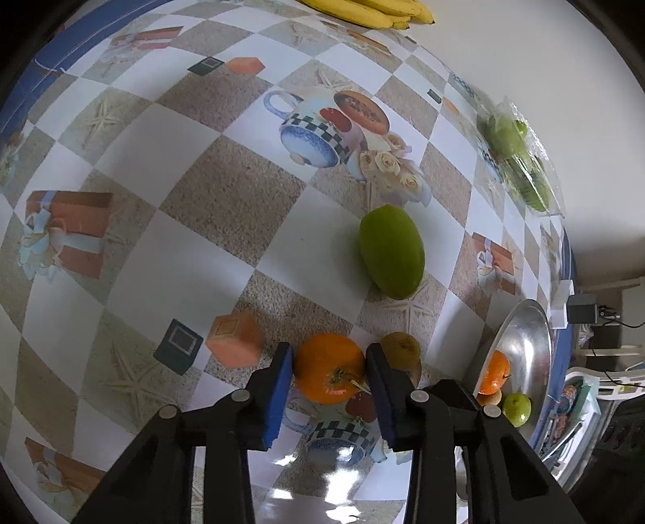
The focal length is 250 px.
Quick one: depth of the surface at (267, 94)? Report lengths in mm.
136 millimeters
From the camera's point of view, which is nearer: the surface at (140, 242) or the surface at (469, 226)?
The surface at (140, 242)
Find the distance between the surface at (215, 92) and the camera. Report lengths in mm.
122 millimeters
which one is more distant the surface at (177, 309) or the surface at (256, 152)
The surface at (256, 152)
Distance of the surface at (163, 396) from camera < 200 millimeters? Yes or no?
Yes
